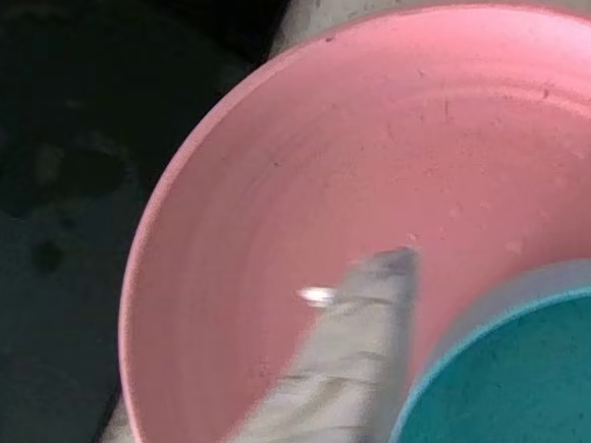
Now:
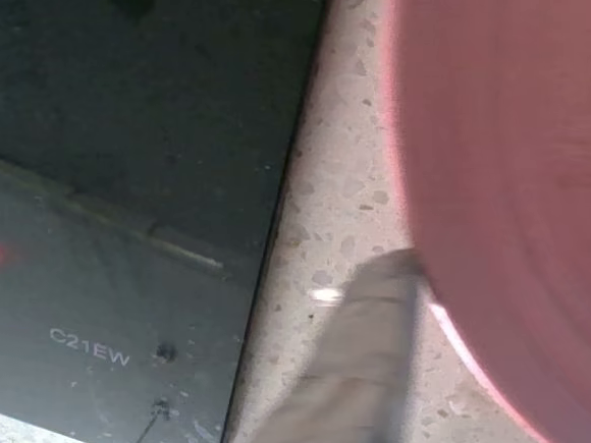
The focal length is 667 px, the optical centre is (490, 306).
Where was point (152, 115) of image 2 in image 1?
[38, 331]
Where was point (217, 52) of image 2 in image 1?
[91, 297]
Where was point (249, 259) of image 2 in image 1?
[85, 433]
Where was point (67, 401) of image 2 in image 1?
out of view
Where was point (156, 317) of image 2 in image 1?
out of view
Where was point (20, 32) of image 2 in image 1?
out of view
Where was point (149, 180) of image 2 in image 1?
[24, 373]
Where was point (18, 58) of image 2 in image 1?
out of view
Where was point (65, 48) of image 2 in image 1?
out of view
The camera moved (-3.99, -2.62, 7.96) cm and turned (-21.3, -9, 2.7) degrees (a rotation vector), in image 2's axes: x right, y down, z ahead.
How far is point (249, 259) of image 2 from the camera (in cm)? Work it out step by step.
In image 1: (85, 433)
Lens distortion: small
Corrected for the turn = (85, 433) rotated by (21.3, 9, -2.7) degrees = (219, 197)
Shift in y = 197 − 259 = -62 px
Pixels from centre = 197 − 306 = -109 px
Depth = (focal length × move down − pixels from centre × move ahead) / shift = (667 × (-2.62) − (-109) × 7.96) / (-62) = (-1747.54 − (-867.64)) / (-62) = -879.9 / (-62) = 14.2 cm
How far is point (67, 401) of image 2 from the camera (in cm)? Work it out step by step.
In image 1: out of view, so can't triangulate
Estimated depth ≈ 18.5 cm
